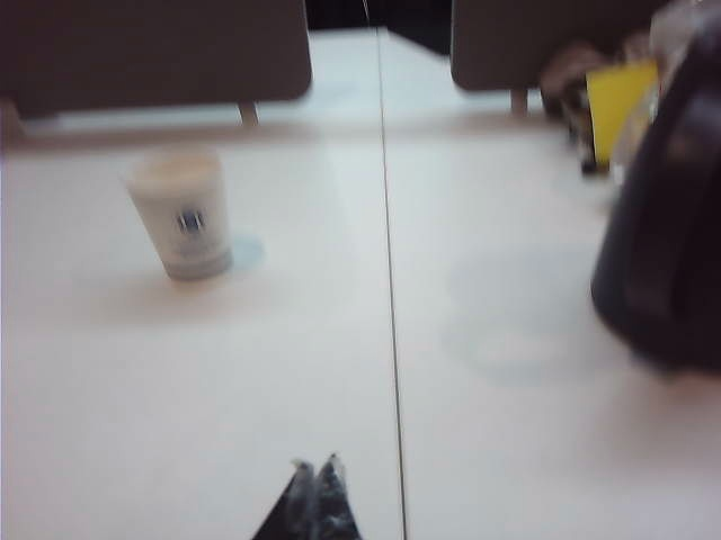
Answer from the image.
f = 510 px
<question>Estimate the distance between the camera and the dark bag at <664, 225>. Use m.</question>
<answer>about 0.264 m</answer>
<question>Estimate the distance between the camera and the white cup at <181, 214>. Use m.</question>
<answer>about 0.370 m</answer>
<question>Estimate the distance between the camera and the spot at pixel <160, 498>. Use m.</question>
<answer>about 0.255 m</answer>
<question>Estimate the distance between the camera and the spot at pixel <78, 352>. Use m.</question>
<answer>about 0.349 m</answer>
